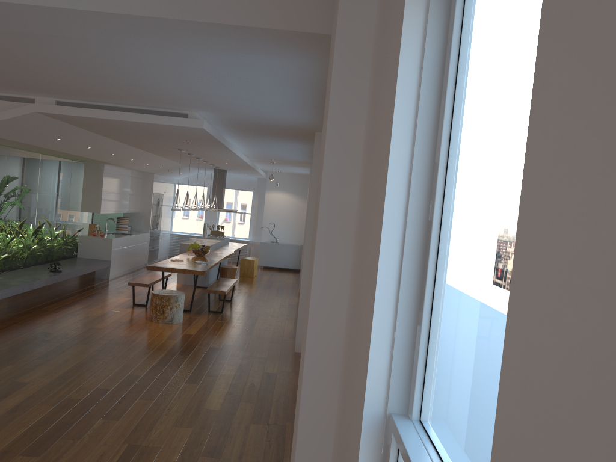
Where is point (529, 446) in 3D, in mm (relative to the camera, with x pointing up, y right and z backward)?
(-152, 157, -378)

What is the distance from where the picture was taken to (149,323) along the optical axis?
733 centimetres

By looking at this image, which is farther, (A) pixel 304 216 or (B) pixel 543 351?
(A) pixel 304 216

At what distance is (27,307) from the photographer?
7.56 m

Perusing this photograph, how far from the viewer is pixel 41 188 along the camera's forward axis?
8.94m

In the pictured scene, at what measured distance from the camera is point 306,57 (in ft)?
9.90

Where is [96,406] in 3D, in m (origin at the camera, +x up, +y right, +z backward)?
(-1.43, -1.73, -4.37)

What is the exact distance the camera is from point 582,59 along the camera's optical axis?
1.17 ft

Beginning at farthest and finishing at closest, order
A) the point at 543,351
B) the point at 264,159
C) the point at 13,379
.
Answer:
the point at 264,159
the point at 13,379
the point at 543,351

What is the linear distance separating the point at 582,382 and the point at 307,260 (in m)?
6.23

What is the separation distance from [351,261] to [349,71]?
63cm

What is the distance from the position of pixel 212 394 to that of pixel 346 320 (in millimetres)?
3493

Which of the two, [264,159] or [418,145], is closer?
[418,145]

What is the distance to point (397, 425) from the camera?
3.67ft

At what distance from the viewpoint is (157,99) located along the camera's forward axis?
5276 mm

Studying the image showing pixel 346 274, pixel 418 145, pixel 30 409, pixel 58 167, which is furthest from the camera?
pixel 58 167

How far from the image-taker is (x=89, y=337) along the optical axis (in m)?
6.37

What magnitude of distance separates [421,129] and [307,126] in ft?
16.5

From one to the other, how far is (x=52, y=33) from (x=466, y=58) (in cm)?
277

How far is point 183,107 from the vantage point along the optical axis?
18.4 feet

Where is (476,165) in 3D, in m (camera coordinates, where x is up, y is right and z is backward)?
(0.11, 0.29, -0.93)

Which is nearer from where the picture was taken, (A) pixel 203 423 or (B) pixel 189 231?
(A) pixel 203 423

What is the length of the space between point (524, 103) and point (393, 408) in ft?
2.40
